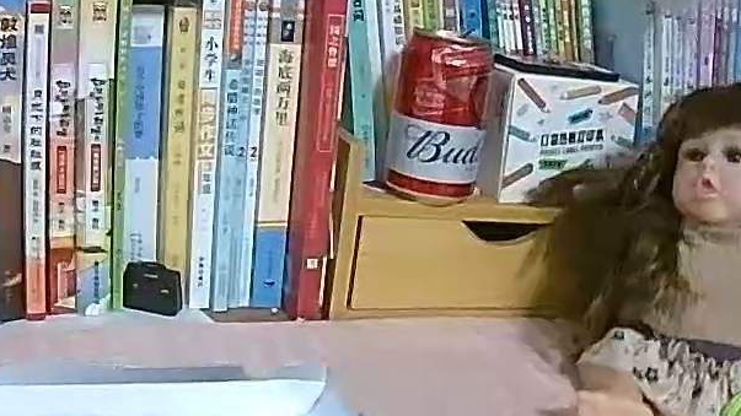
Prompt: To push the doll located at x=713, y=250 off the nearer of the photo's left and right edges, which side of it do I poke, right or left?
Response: left

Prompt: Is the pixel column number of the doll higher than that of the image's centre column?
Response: yes

